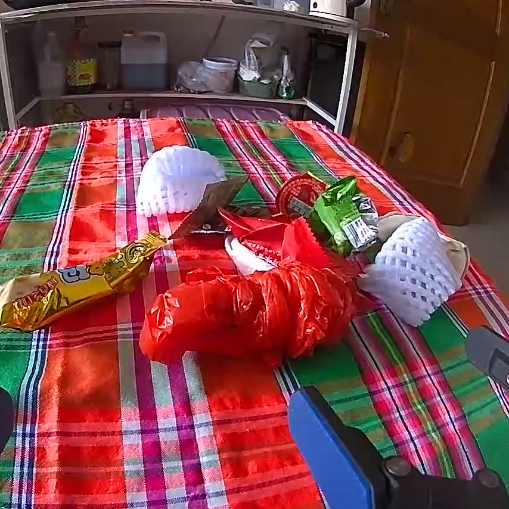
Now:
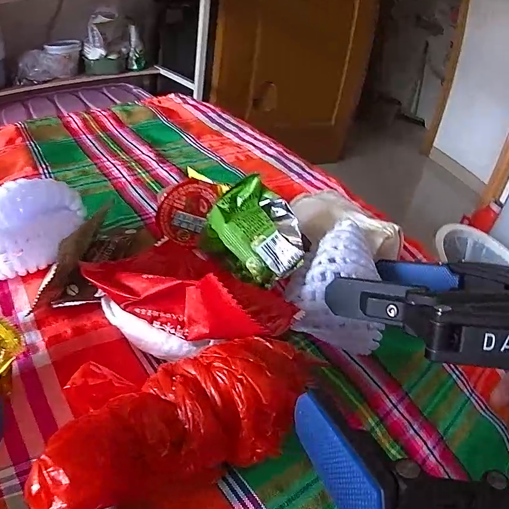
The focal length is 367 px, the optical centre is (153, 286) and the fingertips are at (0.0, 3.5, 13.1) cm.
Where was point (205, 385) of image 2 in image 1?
[283, 279]
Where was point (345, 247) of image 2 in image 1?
[412, 233]
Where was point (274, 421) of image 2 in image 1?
[323, 310]
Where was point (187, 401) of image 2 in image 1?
[269, 283]
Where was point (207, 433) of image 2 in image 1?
[278, 307]
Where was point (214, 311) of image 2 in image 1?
[301, 246]
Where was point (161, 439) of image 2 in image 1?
[246, 299]
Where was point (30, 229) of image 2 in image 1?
[187, 179]
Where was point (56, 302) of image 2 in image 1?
[194, 230]
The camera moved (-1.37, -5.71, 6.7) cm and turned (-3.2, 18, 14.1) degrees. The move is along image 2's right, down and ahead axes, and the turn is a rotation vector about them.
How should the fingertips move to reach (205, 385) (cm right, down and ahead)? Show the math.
Same point in image 1: (283, 279)
Lens distortion: small
With the camera's turn undone = (283, 279) rotated by (3.2, -18, -14.1) degrees = (156, 243)
Shift in y = 243 - 385 = -142 px
Pixels from centre = 243 - 286 = -43 px
Depth = (focal length × move down - pixels from centre × move ahead) / shift = (367 × (-5.71) - (-43) × 6.7) / (-142) = (-2095.57 - (-288.1)) / (-142) = -1807.47 / (-142) = 12.7 cm
Right of the camera ≈ 1.9 cm
Down from the camera ≈ 3.6 cm
Offset = (right, down, depth) - fingertips = (1.9, 3.6, 12.7) - (0.0, 3.5, 13.1) = (1.9, 0.1, -0.4) cm
Between the fingers? yes
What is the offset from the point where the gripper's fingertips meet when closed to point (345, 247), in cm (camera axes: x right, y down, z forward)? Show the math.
Same point in image 1: (412, 233)
Lens distortion: too large to triangulate
Depth ≈ 17.3 cm
Right of the camera ≈ 10.1 cm
Down from the camera ≈ -2.1 cm
Offset = (right, down, depth) - fingertips = (10.1, -2.1, 17.3) - (0.0, 3.5, 13.1) = (10.1, -5.6, 4.2) cm
Between the fingers? no
